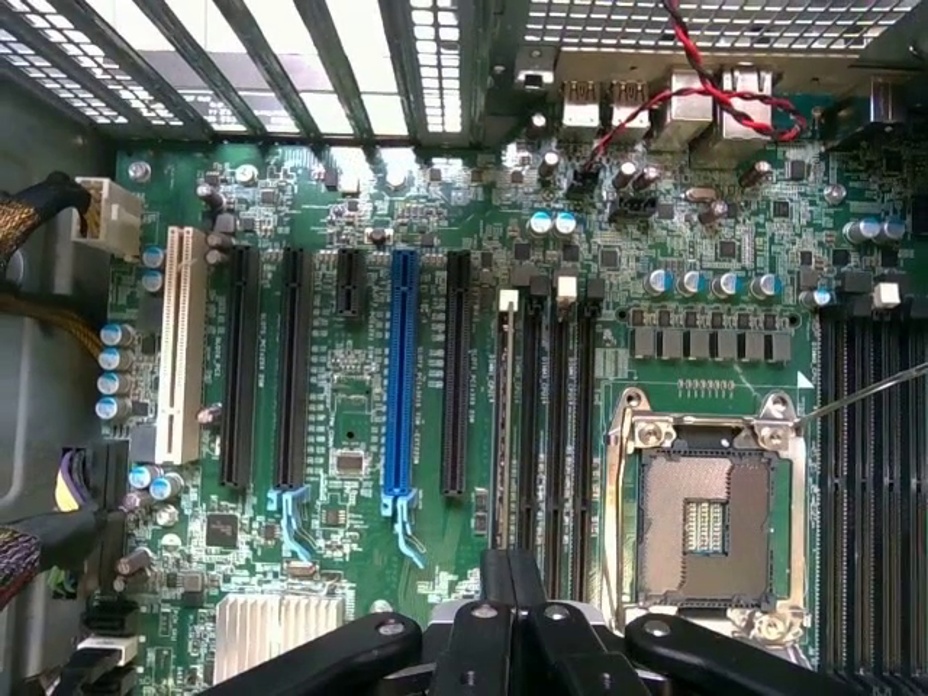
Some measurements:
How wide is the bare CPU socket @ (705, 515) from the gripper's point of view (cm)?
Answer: Somewhere near 4.9 cm.
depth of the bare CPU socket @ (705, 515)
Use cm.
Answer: 21.5 cm.
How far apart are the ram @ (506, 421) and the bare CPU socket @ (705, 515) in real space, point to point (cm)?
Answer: I'd say 8.4 cm.
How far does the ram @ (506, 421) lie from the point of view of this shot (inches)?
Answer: 8.5 in from the camera.
